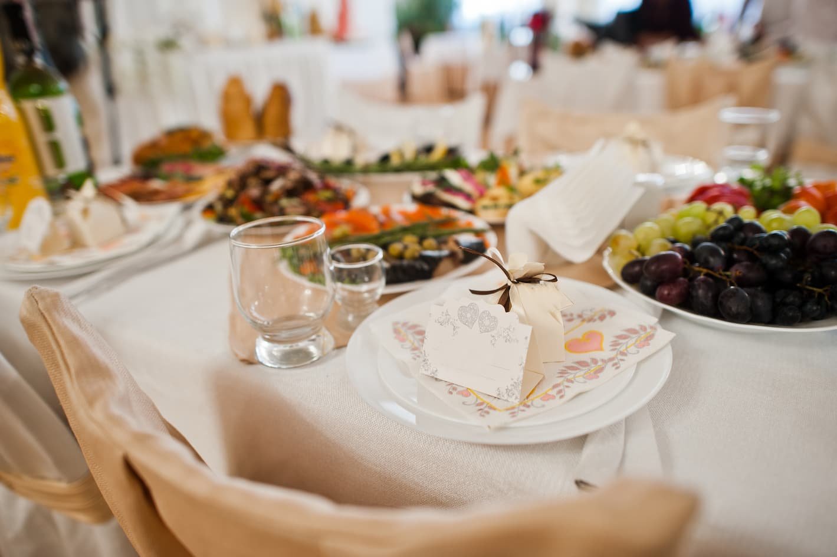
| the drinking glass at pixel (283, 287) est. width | 3 inches |
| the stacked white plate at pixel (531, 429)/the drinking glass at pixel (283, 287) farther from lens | the drinking glass |
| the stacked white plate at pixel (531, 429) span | 8 inches |
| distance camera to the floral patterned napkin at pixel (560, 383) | 17 inches |
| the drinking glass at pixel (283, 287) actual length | 5 inches |
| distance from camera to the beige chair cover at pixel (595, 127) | 49 inches |
